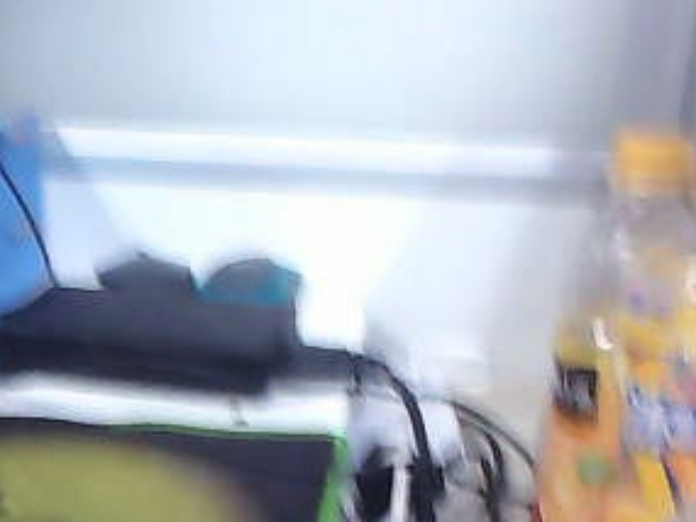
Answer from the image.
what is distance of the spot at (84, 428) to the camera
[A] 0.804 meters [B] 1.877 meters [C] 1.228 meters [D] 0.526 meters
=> [D] 0.526 meters
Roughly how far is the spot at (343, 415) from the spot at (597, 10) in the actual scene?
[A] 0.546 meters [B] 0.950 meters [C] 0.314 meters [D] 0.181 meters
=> [C] 0.314 meters
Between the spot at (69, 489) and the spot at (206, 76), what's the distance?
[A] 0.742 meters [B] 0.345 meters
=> [B] 0.345 meters
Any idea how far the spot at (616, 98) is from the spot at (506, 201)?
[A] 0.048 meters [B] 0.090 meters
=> [B] 0.090 meters
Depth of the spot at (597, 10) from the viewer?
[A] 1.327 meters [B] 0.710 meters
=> [B] 0.710 meters
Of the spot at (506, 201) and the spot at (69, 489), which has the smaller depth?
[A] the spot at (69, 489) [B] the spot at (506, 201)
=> [A] the spot at (69, 489)
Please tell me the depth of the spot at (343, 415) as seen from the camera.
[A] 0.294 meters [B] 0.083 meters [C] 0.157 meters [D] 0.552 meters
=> [D] 0.552 meters
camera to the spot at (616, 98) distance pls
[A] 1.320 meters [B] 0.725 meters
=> [B] 0.725 meters
